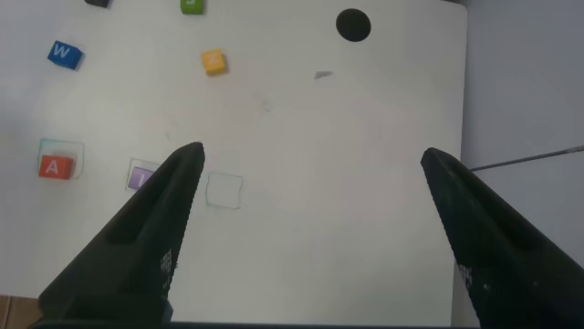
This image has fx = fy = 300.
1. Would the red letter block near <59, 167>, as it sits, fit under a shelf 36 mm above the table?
Yes.
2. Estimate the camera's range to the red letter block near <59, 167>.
~392 mm.
